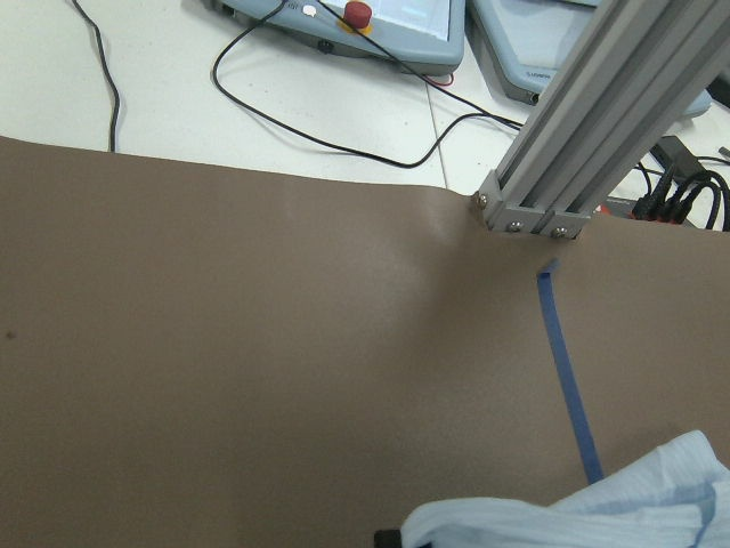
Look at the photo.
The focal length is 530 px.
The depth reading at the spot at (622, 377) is 0.299 m.
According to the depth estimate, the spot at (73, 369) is 0.229 m from the camera.
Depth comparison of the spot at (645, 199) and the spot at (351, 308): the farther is the spot at (645, 199).
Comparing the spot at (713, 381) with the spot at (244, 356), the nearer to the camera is the spot at (244, 356).
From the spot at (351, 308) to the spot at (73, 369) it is 0.131 m.
